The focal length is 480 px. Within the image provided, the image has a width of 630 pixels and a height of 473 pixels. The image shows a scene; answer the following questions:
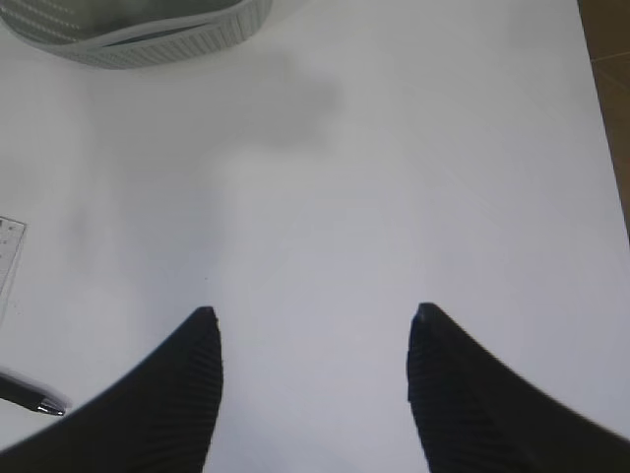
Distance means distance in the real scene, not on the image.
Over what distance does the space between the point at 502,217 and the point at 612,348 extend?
0.122 meters

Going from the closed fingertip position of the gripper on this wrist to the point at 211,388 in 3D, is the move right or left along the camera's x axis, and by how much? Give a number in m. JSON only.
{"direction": "left", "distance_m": 0.022}

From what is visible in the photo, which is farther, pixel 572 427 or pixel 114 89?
pixel 114 89

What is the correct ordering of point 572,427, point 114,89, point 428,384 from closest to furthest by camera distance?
1. point 572,427
2. point 428,384
3. point 114,89

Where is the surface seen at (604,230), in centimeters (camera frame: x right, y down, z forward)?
(20.1, 0.8, 34.0)

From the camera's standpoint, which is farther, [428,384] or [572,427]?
[428,384]

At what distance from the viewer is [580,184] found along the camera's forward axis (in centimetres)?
33.9

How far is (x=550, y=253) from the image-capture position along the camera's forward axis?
340 millimetres

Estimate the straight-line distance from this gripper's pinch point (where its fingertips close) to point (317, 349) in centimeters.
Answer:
22.9

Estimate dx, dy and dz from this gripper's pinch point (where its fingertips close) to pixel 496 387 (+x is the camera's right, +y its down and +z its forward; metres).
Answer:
(0.031, 0.003, -0.041)

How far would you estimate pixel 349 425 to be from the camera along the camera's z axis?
0.342 m

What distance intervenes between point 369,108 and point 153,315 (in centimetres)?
20.7

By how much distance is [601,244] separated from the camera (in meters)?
0.341

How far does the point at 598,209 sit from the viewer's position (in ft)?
1.114

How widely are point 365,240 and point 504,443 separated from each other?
0.272m

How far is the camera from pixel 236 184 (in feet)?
1.099

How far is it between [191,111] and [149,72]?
0.127 feet

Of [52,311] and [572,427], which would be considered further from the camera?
[52,311]

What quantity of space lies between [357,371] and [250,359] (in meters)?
0.076

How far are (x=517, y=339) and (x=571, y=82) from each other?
0.597ft

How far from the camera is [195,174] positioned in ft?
1.097

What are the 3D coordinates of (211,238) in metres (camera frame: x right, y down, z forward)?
(-0.073, 0.015, 0.336)

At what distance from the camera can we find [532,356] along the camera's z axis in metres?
0.343

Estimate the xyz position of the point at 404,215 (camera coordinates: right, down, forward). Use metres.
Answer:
(0.061, -0.002, 0.338)

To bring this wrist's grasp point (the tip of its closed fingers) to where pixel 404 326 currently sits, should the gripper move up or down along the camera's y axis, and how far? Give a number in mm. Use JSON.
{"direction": "down", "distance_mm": 51}

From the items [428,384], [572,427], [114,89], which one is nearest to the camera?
[572,427]

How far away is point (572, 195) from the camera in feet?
1.112
